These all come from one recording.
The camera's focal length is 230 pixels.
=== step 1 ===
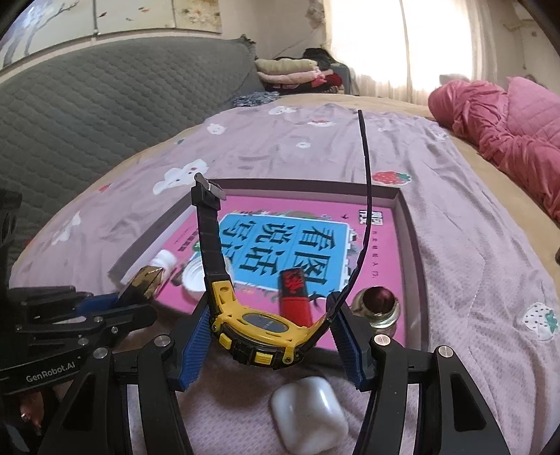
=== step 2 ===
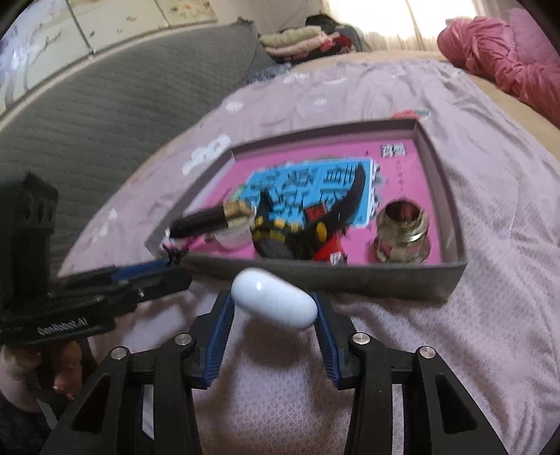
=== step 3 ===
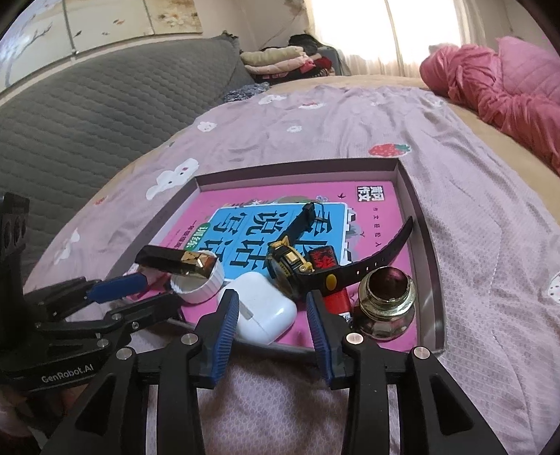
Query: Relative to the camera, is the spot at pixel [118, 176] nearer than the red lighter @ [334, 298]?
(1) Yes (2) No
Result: 2
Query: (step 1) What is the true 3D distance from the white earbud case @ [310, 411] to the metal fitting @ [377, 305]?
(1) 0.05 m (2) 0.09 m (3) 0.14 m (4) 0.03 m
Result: 2
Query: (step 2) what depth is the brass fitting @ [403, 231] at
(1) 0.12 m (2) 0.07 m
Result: 1
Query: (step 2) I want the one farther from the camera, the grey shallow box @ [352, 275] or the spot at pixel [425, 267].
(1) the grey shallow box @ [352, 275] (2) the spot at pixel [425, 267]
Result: 1
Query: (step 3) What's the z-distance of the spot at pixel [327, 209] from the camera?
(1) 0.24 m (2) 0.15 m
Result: 1
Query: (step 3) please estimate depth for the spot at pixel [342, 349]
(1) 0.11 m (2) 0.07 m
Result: 2
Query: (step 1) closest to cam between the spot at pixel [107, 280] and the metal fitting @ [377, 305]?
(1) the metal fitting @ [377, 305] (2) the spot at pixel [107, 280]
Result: 1
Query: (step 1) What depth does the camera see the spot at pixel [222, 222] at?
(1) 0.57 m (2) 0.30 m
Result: 2
